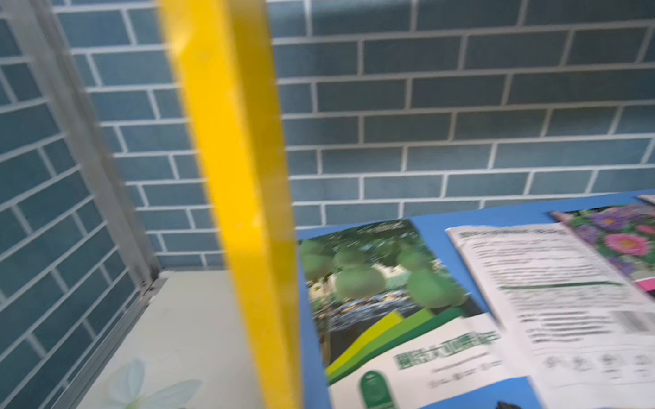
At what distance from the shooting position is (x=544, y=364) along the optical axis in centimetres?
15.7

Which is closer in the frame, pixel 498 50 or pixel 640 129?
pixel 498 50

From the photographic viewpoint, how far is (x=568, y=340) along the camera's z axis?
0.169m

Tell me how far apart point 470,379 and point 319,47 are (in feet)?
1.150

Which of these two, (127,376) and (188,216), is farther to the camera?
(188,216)

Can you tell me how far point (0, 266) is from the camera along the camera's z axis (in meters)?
0.349

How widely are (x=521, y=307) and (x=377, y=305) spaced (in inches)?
3.70

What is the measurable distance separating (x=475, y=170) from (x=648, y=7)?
238 millimetres

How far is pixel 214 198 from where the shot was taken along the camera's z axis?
82 mm

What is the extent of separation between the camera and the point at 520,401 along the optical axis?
0.142m

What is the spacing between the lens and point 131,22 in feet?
1.337

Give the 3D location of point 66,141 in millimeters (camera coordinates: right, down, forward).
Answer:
(-343, -76, 442)

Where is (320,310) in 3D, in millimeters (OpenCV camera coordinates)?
(-5, 68, 208)

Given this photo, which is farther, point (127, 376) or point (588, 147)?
point (588, 147)

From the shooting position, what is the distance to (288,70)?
392 mm

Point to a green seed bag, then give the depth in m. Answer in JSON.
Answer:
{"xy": [391, 313], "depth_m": 0.198}

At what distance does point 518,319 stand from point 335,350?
11.7cm

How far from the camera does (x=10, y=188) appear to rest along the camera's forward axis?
0.369 metres
